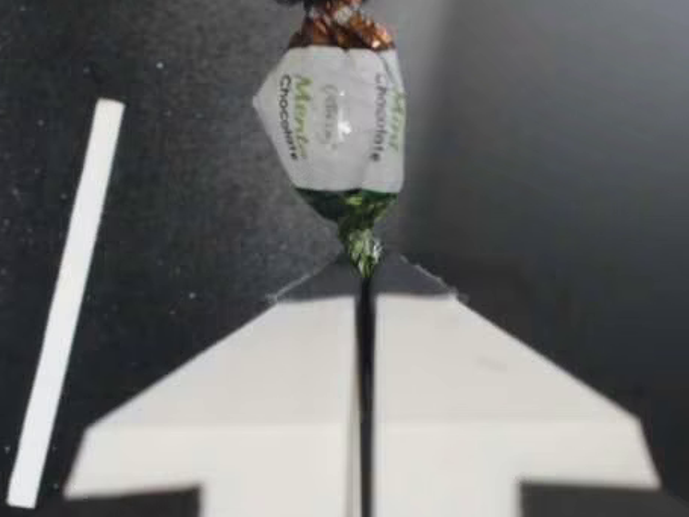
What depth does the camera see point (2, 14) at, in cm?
33.6

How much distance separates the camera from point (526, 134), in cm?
41.5

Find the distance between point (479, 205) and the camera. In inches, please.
15.8

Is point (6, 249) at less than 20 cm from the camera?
No

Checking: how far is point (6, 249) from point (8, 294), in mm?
15

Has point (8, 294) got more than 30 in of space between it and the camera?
No

